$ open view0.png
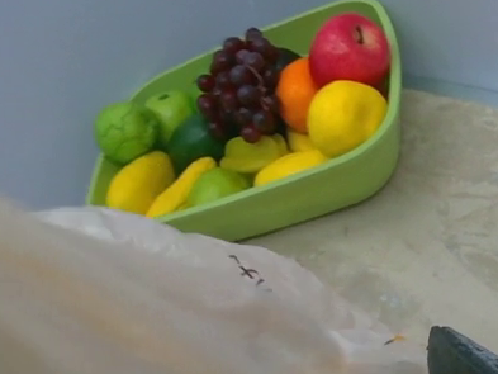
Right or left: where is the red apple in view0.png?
right
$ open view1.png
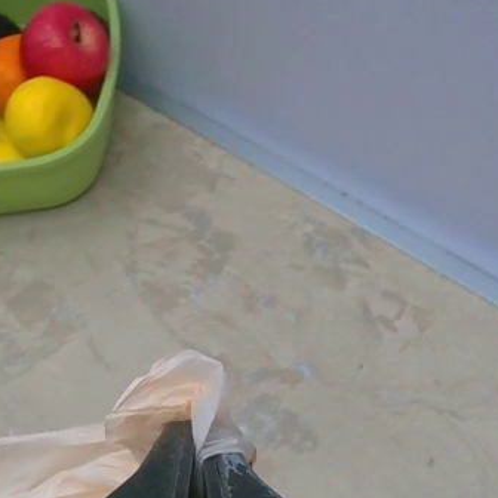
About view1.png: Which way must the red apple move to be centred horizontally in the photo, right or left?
right
